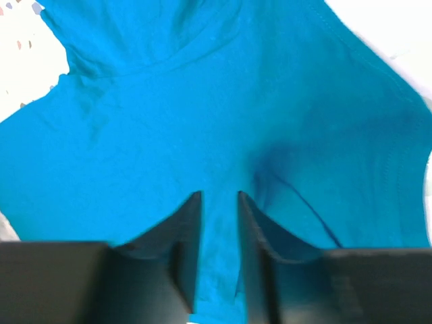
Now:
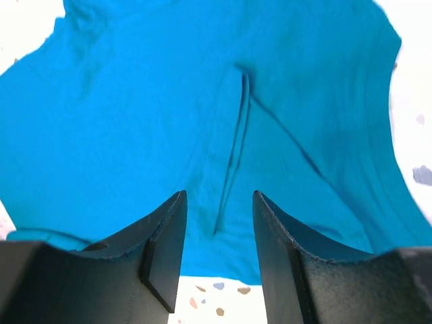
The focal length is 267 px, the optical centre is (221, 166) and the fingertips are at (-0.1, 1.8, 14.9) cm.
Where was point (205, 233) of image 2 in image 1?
[225, 299]
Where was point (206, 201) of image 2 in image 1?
[224, 269]
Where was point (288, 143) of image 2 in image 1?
[310, 217]
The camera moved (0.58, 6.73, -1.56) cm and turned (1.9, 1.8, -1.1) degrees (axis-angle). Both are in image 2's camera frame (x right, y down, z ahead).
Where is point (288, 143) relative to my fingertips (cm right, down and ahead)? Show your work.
Match in image 1: (310, 217)
Lens distortion: small
Without the rotation = (310, 217) rotated by (-1.9, -1.8, 1.1) degrees = (300, 227)
Shift in y = 227 - 143 = 84 px
Pixels from centre = 227 - 166 = 61 px
Depth = (focal length × move down - pixels from centre × move ahead) / shift = (267 × 6.73 - 61 × (-1.56)) / 84 = (1796.91 - (-95.16)) / 84 = 1892.07 / 84 = 22.5 cm
Right of the camera = (x - centre x) × depth / focal length = (288 - 221) × 22.5 / 267 = 5.6 cm
Down from the camera = (y - centre y) × depth / focal length = (143 - 166) × 22.5 / 267 = -1.9 cm
Offset = (right, down, depth) - fingertips = (5.6, -1.9, 22.5) - (-0.1, 1.8, 14.9) = (5.7, -3.7, 7.6) cm
Is that point where the fingertips would close? no
